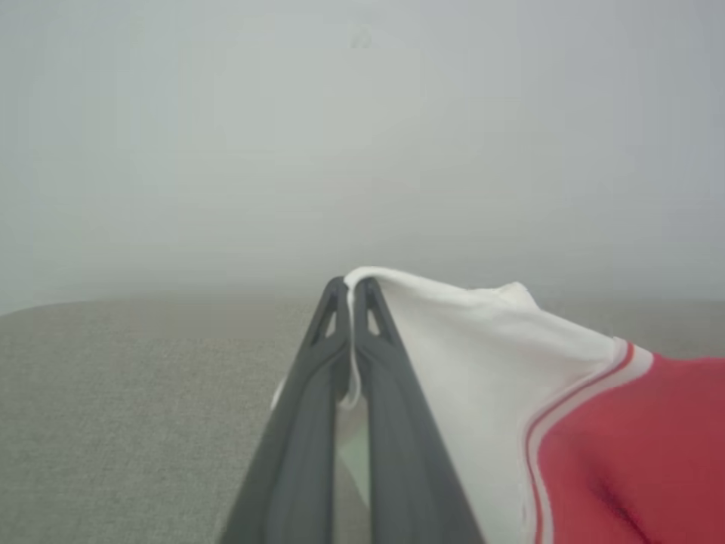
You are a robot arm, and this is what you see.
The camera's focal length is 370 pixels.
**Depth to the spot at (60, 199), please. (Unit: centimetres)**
50.7

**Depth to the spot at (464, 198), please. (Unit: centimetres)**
53.8

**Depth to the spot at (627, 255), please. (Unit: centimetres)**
61.1

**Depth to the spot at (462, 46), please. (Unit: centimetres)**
43.3

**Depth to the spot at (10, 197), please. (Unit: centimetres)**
50.2

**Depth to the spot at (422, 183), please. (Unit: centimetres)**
52.3

